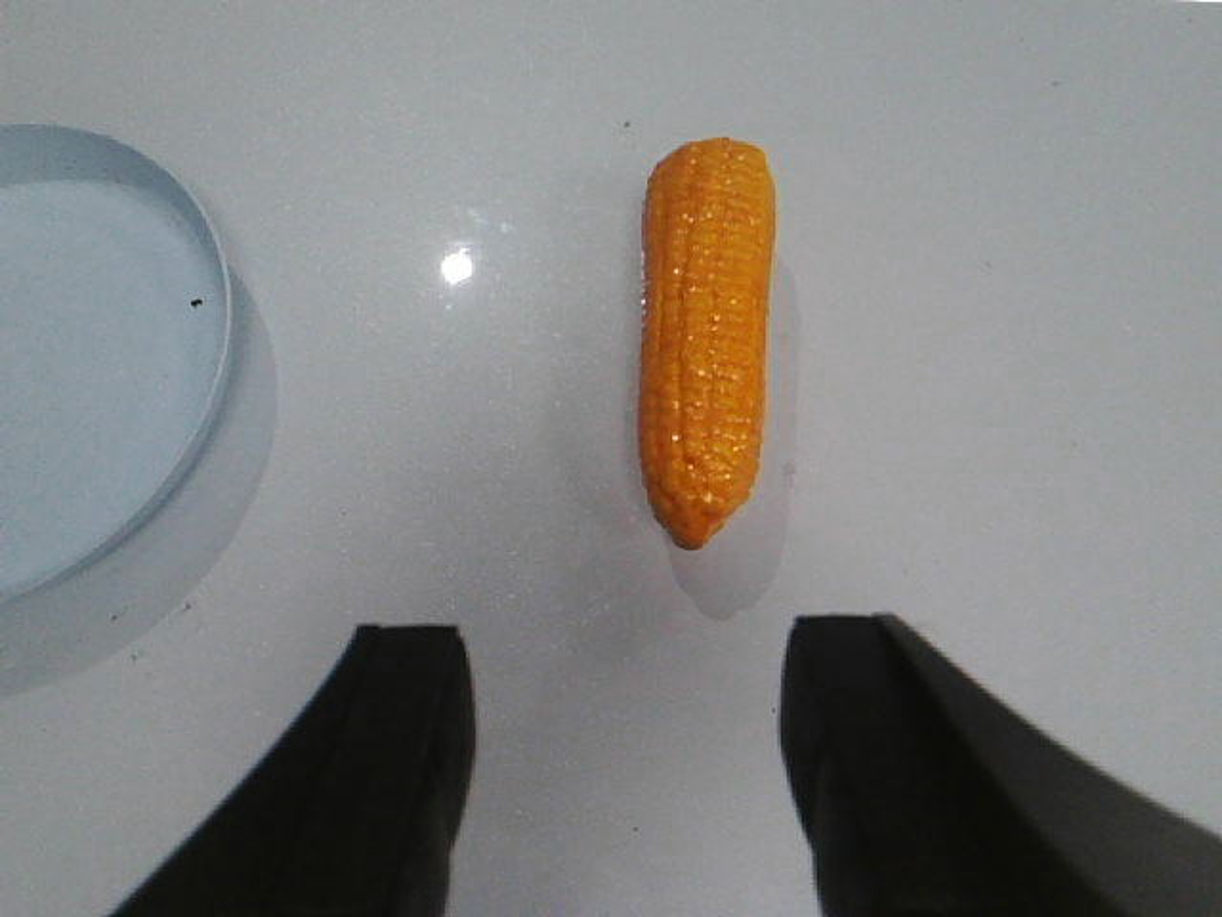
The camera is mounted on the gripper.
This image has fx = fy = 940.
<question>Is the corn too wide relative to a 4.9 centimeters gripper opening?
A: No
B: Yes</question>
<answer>A: No</answer>
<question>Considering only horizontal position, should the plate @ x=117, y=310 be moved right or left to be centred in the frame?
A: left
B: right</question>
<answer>B: right</answer>
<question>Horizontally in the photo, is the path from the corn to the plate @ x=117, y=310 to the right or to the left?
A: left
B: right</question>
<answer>A: left</answer>
